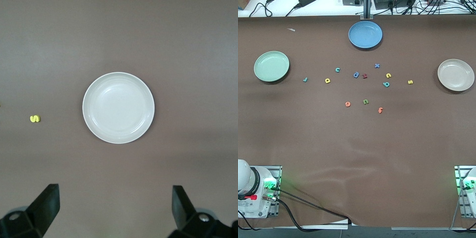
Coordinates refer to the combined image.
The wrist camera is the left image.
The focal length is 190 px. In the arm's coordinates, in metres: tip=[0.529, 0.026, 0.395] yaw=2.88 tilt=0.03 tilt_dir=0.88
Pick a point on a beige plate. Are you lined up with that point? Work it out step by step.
Beige plate: pixel (118, 107)
Going straight down, the gripper lands at: (126, 121)
Gap right in the image ≈ -0.024 m
Gap up in the image ≈ 0.038 m
Image right, in the arm's axes = (cos(yaw), sin(yaw)) = (cos(2.88), sin(2.88)) = (-0.966, 0.259)
Image up, in the arm's axes = (-sin(yaw), cos(yaw)) = (-0.259, -0.966)
Move = gap right × image right + gap up × image up = -0.024 × (-0.966, 0.259) + 0.038 × (-0.259, -0.966) = (0.013, -0.043) m
Target = tip + move = (0.529, 0.026) + (0.013, -0.043) = (0.542, -0.017) m
Length of the move = √(0.013² + (-0.043)²) = 0.045 m
Lined up (within 0.02 m)? 0.045 ≥ 0.02, so no
